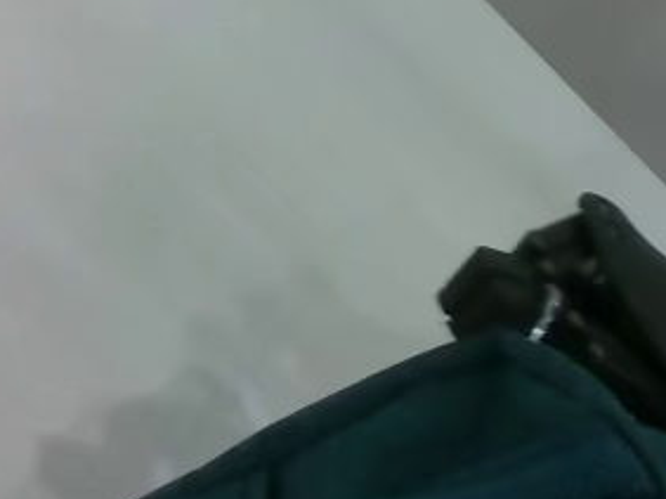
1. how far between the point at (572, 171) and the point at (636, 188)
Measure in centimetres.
5.9
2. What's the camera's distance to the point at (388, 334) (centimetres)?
55.8
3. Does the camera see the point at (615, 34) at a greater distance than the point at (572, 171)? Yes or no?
Yes.
